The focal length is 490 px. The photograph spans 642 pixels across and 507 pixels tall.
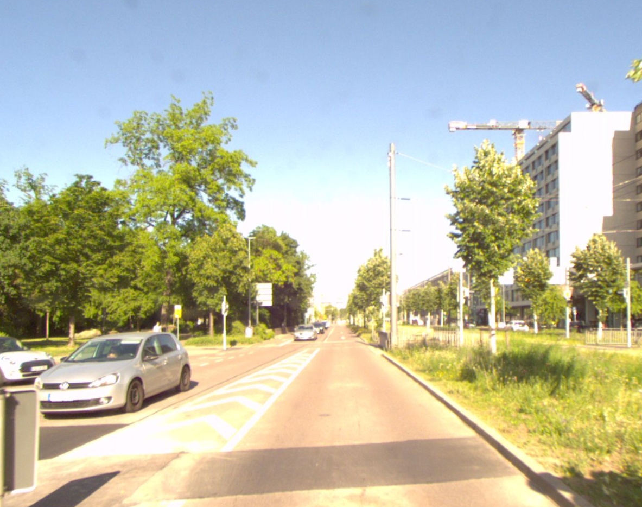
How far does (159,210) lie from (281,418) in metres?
33.7

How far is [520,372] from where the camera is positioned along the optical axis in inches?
430

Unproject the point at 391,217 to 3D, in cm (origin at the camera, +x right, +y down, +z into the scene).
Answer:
(337, -161, 2376)

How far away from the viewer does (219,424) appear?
26.4 ft

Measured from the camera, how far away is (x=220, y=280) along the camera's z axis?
38113 millimetres

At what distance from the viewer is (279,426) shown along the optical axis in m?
7.70

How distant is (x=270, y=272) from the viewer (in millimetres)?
51531

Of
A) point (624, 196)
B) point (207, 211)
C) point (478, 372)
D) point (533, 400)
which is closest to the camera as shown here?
point (533, 400)

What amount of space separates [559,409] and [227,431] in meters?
5.26

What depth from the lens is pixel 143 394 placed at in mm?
9278

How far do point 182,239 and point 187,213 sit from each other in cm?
575

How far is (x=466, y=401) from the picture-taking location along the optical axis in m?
8.49

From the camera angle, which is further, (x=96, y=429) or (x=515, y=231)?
(x=515, y=231)

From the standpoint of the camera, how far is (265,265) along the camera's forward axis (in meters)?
50.8

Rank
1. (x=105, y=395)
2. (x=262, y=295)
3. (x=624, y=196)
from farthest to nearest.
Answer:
(x=624, y=196), (x=262, y=295), (x=105, y=395)

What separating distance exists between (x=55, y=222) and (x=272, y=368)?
21061mm

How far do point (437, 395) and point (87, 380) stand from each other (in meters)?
6.42

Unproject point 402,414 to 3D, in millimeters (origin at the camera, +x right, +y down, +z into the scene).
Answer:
(1407, 2770, 8123)

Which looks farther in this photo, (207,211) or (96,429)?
(207,211)

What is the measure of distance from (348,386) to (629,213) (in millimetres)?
81997

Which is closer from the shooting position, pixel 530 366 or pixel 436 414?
pixel 436 414

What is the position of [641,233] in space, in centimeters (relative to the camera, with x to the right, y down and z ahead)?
(5002, -301, 7588)

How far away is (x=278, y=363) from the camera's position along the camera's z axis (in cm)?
1914
